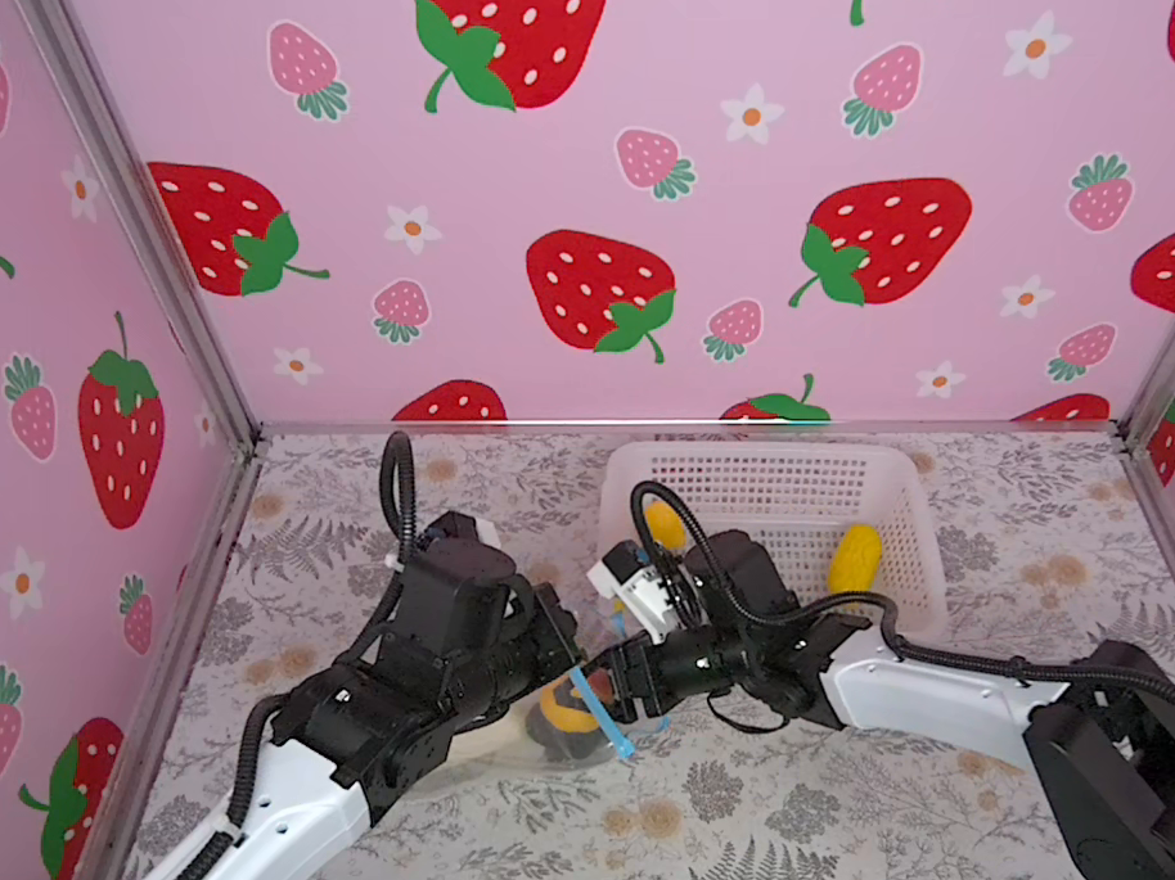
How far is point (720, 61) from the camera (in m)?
0.921
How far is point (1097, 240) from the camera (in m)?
1.067
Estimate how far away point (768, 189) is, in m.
1.022
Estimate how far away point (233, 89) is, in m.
0.934
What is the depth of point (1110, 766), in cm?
50.4
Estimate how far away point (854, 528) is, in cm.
110.7
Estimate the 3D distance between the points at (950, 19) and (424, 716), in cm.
79.7
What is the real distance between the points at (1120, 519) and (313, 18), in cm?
105.3
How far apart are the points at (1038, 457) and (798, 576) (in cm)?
38.3
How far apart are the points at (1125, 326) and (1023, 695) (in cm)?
79.0
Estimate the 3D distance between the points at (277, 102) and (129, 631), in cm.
57.6
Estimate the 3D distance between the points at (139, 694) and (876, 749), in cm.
80.2
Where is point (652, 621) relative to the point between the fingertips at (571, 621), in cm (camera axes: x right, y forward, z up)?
6.8, 2.0, -0.2
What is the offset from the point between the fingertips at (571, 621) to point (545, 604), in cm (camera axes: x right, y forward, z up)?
-1.0, -10.9, 2.4
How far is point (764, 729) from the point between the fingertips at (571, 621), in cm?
18.7
